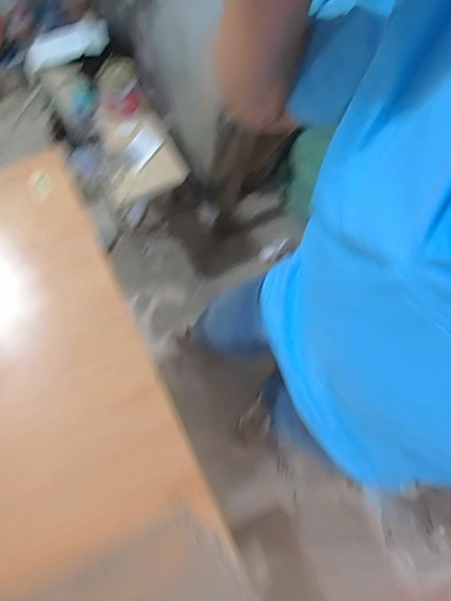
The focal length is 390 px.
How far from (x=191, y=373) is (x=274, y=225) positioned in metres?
0.639

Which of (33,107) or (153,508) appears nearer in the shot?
(153,508)

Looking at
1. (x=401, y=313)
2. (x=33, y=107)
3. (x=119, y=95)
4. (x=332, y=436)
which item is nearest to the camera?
(x=401, y=313)

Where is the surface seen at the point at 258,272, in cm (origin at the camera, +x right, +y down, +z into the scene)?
(11.4, -11.2, 151.2)

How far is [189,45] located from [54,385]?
2.924 ft

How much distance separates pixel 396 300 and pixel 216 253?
124.6 cm

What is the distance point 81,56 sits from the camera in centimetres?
104.3

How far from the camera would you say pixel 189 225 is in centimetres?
154.8

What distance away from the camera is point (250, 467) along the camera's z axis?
1333 millimetres

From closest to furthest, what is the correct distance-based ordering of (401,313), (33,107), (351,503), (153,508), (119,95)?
(401,313) → (153,508) → (119,95) → (351,503) → (33,107)

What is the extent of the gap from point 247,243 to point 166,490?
44.57 inches

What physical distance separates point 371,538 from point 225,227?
109.9cm

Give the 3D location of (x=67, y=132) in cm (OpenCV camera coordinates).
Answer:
(-64.9, -69.1, 148.5)

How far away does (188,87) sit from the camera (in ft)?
3.437

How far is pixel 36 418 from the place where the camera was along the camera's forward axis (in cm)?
53.3

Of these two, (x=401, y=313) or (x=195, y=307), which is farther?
(x=195, y=307)

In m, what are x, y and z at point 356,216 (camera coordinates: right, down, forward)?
(0.103, -0.070, 0.334)

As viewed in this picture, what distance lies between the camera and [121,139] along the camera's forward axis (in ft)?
3.302

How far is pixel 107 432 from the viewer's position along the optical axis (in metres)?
0.538

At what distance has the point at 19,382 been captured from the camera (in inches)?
21.40

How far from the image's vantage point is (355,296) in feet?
1.224

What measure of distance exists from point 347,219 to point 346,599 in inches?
48.65
